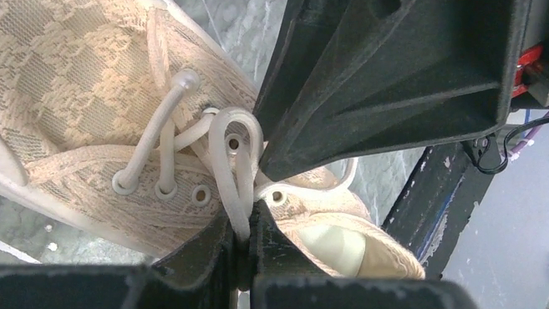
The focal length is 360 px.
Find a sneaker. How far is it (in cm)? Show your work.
Position in the image: (90, 73)
Edges: (121, 244), (205, 34)
Apparent span = √((205 − 121)² + (244 − 34)²) = 226 px
Physical span ≈ 8.6 cm
Depth = focal length × physical span / apparent span = 360 × 8.6 / 226 = 13.7 cm
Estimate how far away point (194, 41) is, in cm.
13.8
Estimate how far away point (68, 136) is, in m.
0.127
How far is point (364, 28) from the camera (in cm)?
8.3
